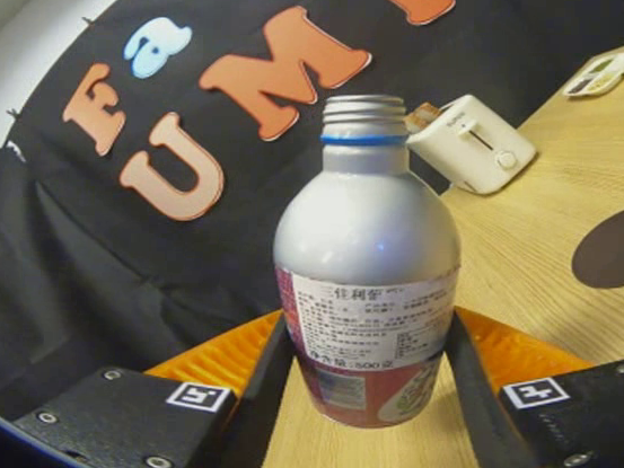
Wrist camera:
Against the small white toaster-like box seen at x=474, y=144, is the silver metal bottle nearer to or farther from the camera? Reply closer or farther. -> closer
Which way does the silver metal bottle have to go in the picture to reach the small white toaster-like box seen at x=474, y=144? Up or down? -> up
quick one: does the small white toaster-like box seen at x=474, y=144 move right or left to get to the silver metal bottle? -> left
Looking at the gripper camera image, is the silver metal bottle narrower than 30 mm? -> no
